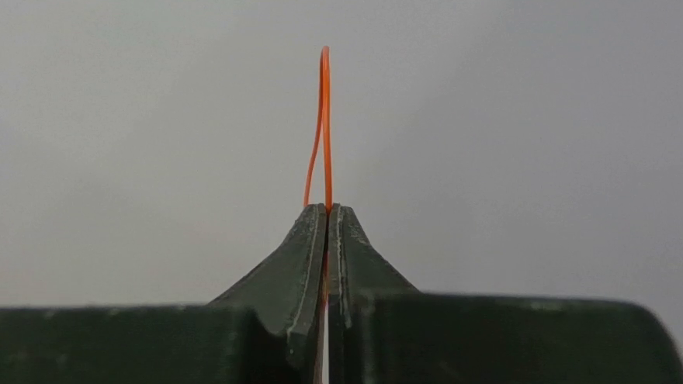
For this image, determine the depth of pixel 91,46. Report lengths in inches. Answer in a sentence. From the lens, pixel 91,46 is about 14.9 inches away.
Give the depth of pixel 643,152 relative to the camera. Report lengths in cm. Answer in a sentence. Pixel 643,152 has a depth from the camera of 34.2 centimetres.
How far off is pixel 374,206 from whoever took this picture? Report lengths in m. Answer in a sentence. Pixel 374,206 is at a depth of 0.399 metres.
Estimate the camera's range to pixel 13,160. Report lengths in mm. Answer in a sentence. Pixel 13,160 has a depth from the camera of 439 millimetres.
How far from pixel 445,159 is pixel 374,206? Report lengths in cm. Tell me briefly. Straight-line distance, pixel 374,206 to pixel 445,159: 6.8 centimetres.
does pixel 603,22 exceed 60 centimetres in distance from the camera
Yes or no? no
